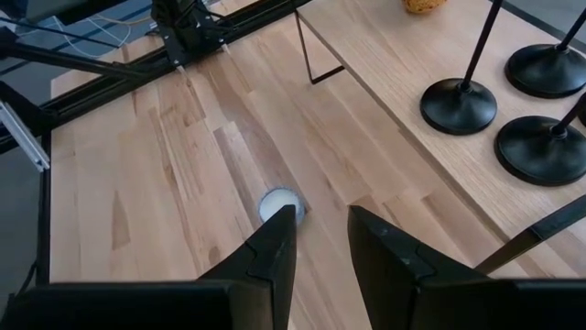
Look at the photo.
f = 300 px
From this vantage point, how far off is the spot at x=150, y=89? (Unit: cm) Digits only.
64.0
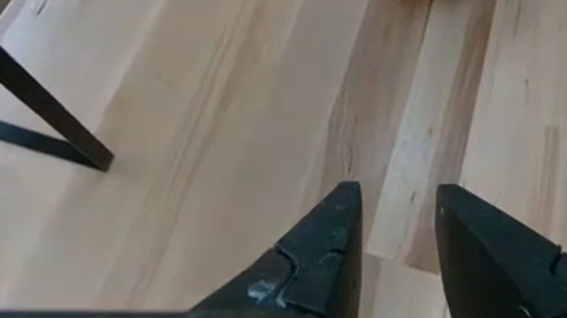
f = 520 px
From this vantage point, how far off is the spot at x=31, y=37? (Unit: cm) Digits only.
36.3
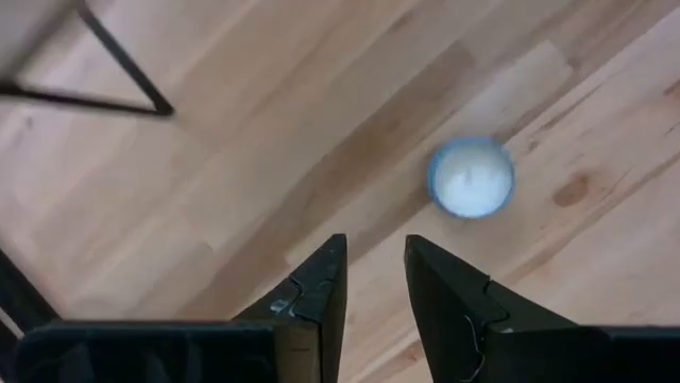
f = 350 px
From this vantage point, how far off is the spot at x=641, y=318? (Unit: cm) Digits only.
28.5
